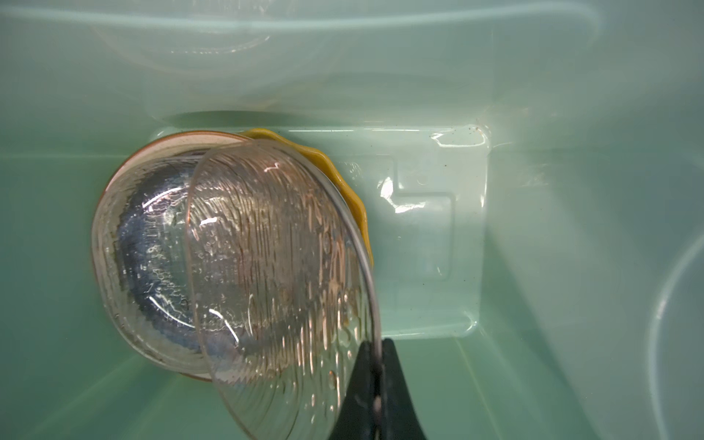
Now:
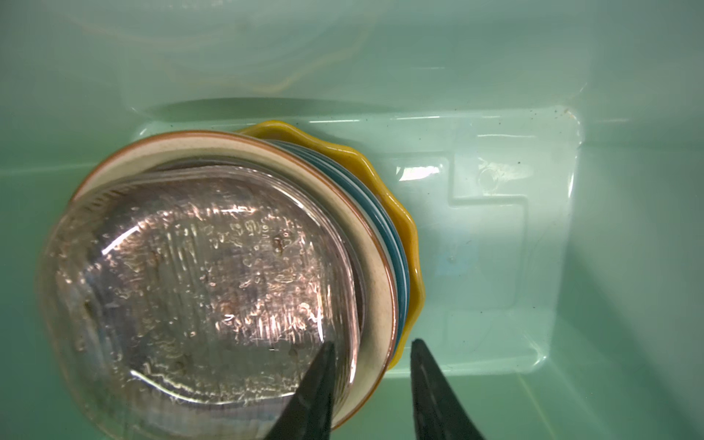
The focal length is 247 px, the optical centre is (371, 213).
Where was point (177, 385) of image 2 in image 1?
[177, 319]
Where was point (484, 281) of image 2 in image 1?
[423, 258]
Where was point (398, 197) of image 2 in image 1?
[353, 189]
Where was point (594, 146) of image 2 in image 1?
[498, 154]
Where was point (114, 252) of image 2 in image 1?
[139, 214]
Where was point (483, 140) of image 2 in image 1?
[417, 148]
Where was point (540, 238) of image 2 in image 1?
[465, 224]
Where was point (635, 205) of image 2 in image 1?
[517, 194]
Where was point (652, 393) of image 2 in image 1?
[529, 329]
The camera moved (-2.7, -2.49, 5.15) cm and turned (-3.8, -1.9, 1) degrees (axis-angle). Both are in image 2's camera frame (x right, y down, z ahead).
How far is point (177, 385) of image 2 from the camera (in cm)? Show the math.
In image 1: (177, 319)
Lens distortion: small, but non-square pixels can throw off triangulation
Depth: about 13.1 cm
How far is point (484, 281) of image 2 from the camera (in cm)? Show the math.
In image 1: (423, 258)
Lens distortion: small
Without the rotation = (423, 258) rotated by (3.8, 1.9, -1) degrees = (432, 241)
Parallax in x = 432 - 484 = -52 px
Pixels from centre = 432 - 371 = 61 px
Depth = (focal length * move right - pixels from centre * move ahead) / parallax = (247 * (-2.7) - 61 * 5.15) / (-52) = (-666.9 - 314.15) / (-52) = -981.05 / (-52) = 18.9 cm
